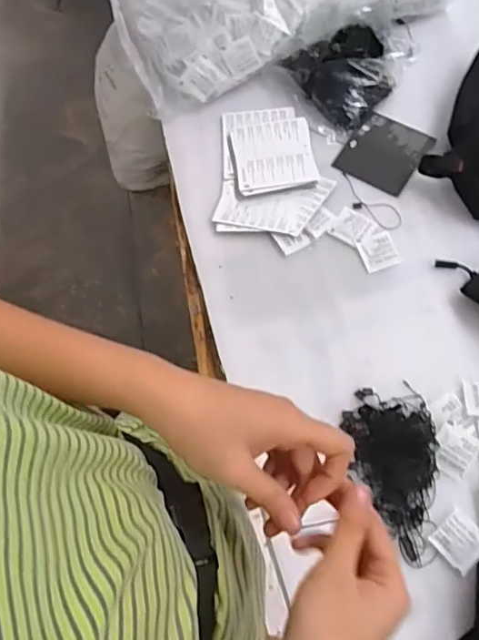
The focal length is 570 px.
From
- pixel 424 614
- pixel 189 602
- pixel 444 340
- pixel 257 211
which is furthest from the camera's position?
pixel 257 211

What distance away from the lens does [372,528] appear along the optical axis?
352 mm

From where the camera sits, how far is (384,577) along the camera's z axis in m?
0.338

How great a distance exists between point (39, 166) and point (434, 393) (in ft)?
4.934

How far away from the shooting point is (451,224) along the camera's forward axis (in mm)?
615

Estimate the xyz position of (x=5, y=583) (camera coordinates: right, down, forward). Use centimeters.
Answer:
(-8.5, 9.5, 22.0)

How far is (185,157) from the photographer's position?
2.238 ft

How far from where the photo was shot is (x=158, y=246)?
1.569 m

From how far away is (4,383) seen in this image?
278 millimetres

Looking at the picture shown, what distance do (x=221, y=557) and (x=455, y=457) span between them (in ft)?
0.824

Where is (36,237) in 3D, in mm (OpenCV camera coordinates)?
(-587, -248, 1686)

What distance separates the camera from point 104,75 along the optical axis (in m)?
1.474

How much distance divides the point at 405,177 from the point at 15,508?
0.552m

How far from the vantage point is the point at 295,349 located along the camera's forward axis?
0.582m

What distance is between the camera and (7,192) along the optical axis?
1.694 metres

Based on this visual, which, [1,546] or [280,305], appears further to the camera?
[280,305]

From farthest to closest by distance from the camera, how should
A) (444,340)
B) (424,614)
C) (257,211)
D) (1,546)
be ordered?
(257,211) → (444,340) → (424,614) → (1,546)

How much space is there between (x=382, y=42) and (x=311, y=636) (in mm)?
678

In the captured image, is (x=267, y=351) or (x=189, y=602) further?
(x=267, y=351)

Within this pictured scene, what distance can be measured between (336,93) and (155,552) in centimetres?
55.5

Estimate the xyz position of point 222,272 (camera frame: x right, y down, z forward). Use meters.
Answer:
(-0.018, -0.054, 0.623)

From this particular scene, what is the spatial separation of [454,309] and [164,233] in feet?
3.604
